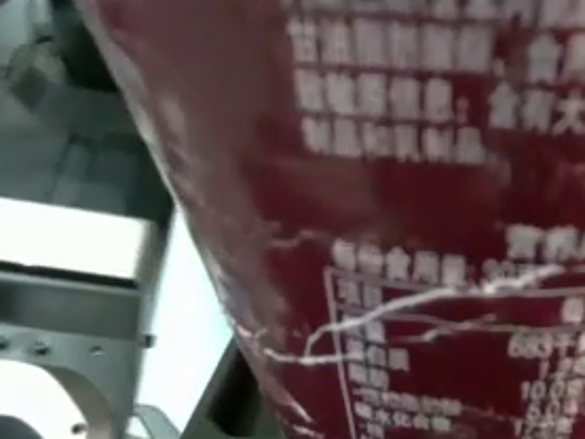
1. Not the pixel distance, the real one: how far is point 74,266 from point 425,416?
Best guess: 40.7cm.
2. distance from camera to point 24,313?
About 43.9cm.
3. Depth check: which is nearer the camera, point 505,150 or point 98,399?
Going with point 505,150.
